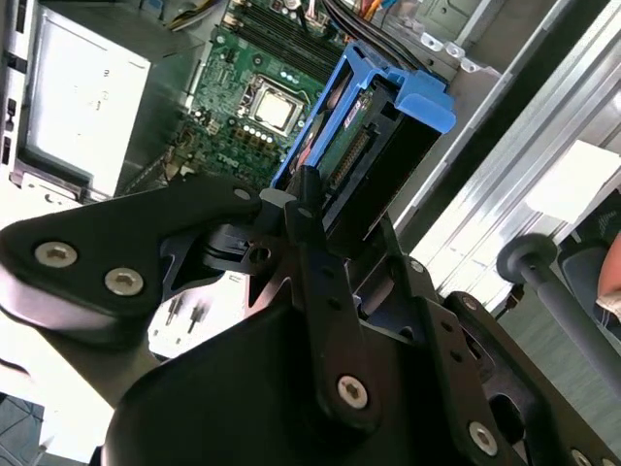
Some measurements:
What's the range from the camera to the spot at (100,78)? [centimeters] Maybe 29.1 cm.
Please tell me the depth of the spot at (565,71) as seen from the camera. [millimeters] About 421 mm from the camera.
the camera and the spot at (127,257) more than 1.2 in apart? yes
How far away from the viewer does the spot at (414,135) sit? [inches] Roughly 4.8 in from the viewpoint.
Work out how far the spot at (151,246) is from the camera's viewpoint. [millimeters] 79 mm from the camera.
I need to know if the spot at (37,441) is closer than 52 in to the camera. no
